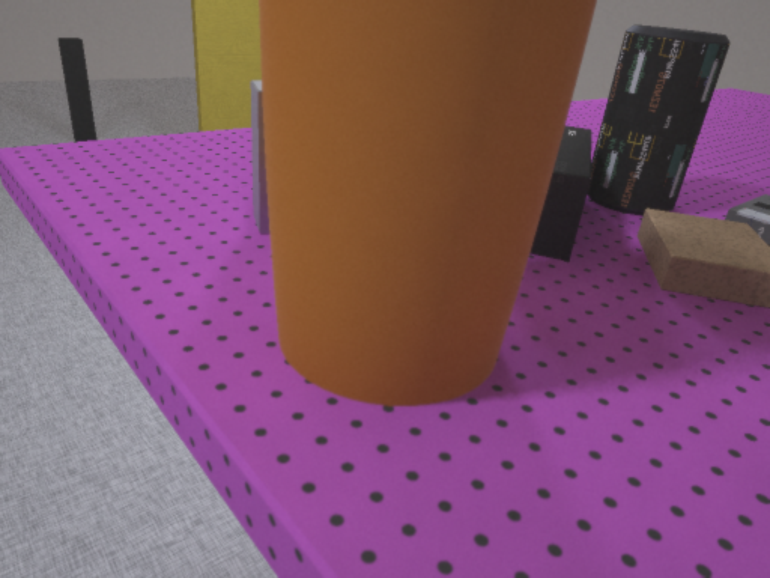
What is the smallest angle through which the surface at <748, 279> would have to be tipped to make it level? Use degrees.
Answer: 90 deg
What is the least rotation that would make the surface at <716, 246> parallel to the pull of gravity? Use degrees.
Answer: 90 deg
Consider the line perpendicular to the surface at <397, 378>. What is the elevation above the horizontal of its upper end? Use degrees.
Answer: 4 deg
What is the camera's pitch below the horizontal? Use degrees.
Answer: 28 deg
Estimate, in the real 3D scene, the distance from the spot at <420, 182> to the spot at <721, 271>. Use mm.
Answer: 216 mm
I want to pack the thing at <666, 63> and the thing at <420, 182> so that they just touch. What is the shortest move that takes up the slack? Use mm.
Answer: 199 mm
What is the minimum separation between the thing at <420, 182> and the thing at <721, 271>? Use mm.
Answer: 113 mm
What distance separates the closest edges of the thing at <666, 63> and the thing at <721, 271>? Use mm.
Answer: 43 mm
